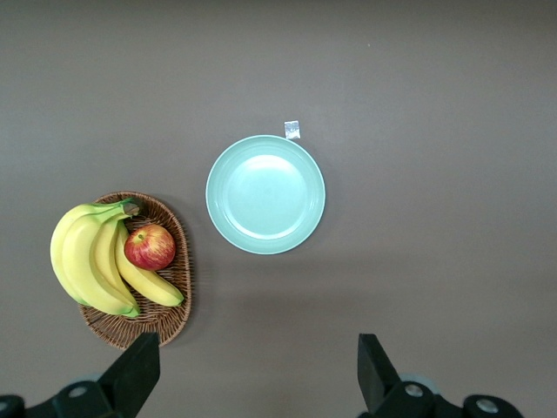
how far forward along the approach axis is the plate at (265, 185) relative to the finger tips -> 41.8 cm
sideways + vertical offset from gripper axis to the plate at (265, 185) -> left by 1.6 cm; up by 7.3 cm
